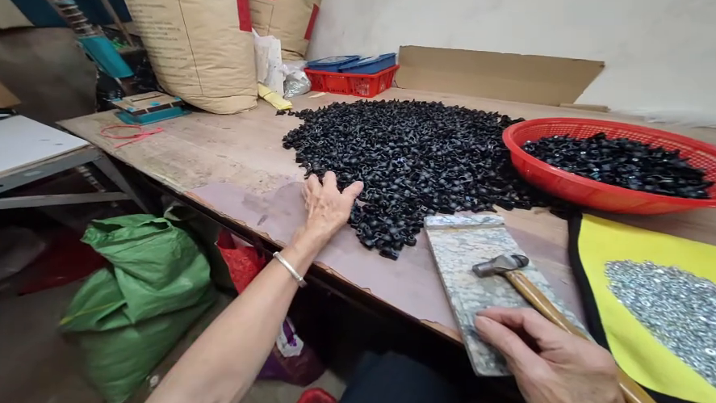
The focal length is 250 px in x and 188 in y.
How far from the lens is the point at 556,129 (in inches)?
21.00

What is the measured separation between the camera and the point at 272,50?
2.500 feet

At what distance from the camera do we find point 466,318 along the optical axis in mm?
289

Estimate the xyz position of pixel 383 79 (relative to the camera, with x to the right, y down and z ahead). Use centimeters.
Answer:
(9.4, -61.0, 89.2)

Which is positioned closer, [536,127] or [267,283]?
[267,283]

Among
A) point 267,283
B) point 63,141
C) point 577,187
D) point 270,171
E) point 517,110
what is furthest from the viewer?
point 517,110

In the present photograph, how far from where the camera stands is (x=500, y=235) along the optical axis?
1.238 feet

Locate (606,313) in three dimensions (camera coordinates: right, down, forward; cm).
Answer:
(24.4, 14.3, 30.1)

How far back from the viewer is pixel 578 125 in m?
0.528

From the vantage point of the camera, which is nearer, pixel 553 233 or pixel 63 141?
pixel 553 233

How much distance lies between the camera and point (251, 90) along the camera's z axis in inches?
30.85

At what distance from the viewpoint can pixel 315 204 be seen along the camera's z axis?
0.366 meters

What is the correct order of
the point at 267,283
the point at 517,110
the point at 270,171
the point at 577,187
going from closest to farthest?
1. the point at 267,283
2. the point at 577,187
3. the point at 270,171
4. the point at 517,110

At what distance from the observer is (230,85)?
70.8 cm

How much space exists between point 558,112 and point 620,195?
0.641 meters

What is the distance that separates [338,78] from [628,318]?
0.994m

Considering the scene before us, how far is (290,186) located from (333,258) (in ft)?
0.663

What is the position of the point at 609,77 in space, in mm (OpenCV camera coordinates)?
(715, -472, 724)

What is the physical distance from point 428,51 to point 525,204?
0.819m

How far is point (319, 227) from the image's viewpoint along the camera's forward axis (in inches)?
12.92

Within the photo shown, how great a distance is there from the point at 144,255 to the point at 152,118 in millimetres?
541

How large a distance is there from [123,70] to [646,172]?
1.227 metres

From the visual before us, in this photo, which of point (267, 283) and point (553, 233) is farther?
point (553, 233)
